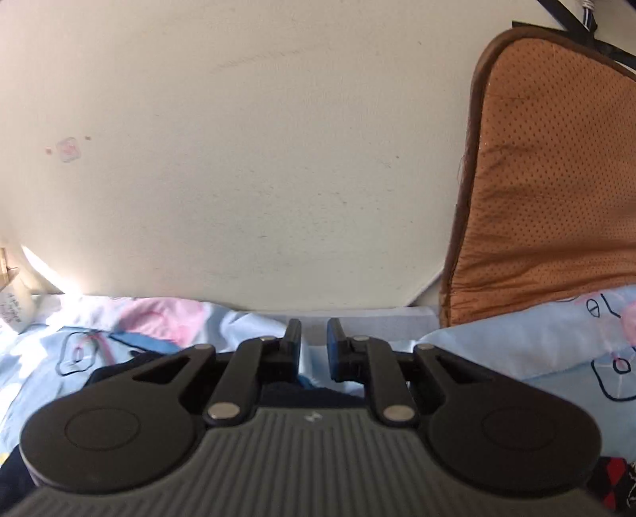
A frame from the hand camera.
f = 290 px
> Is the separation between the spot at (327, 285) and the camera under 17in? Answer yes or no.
Yes
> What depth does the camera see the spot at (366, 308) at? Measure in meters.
The distance between the lens and the spot at (366, 308) is 0.287m.
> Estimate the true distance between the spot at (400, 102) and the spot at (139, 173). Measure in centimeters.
The estimated distance from the spot at (139, 173) to the spot at (400, 102) is 22.4cm.
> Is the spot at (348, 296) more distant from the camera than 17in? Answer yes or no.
No
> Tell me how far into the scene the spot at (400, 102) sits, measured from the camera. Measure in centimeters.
The camera is separated from the spot at (400, 102) by 17.8cm.
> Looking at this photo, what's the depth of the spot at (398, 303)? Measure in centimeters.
Along the camera's viewing axis, the spot at (398, 303) is 28.0cm out.
